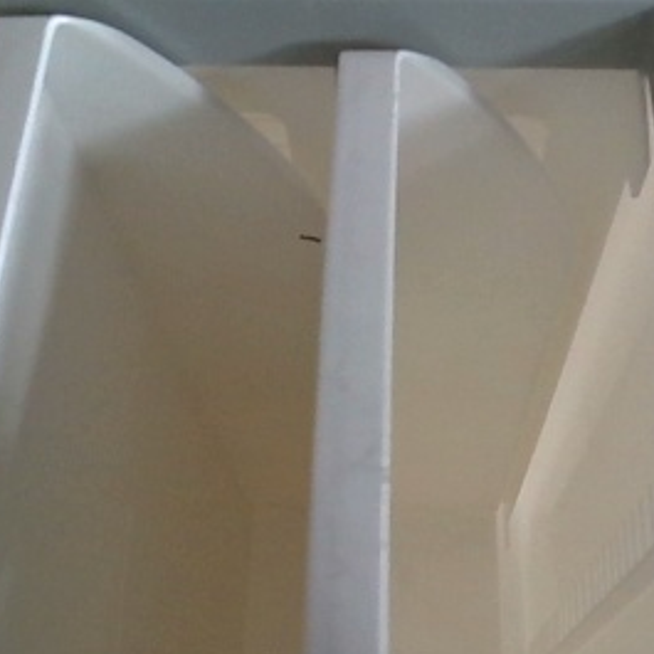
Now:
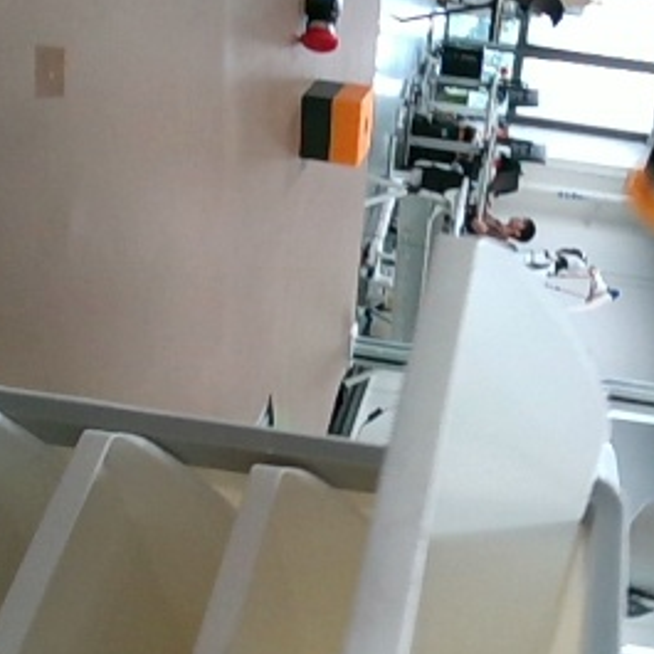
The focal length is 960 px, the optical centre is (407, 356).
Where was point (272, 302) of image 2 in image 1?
hidden
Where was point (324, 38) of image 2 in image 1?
out of view
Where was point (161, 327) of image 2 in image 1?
out of view
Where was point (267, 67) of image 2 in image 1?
out of view
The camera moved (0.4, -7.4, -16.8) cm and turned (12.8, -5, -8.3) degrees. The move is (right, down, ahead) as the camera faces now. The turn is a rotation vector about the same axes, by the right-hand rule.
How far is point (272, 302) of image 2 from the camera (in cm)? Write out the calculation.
Same point in image 1: hidden, so can't triangulate
Depth ≈ 103.8 cm
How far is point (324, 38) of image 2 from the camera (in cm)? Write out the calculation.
Same point in image 1: out of view, so can't triangulate
Depth ≈ 95.7 cm
